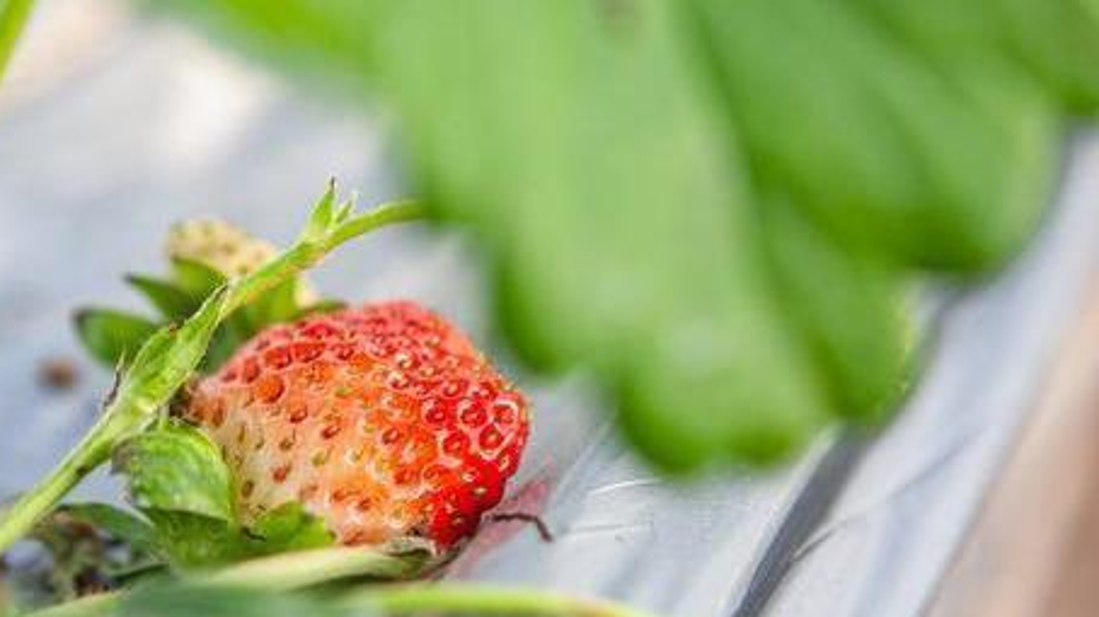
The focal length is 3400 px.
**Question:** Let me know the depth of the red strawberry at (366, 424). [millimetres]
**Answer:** About 284 millimetres.

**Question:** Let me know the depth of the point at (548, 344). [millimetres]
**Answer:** About 195 millimetres.

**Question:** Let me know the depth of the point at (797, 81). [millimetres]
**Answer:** About 203 millimetres.

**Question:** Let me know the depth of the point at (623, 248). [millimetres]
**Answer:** About 198 millimetres.

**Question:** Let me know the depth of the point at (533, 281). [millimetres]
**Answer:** About 195 millimetres.

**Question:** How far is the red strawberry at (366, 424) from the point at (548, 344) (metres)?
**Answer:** Roughly 0.089 metres.

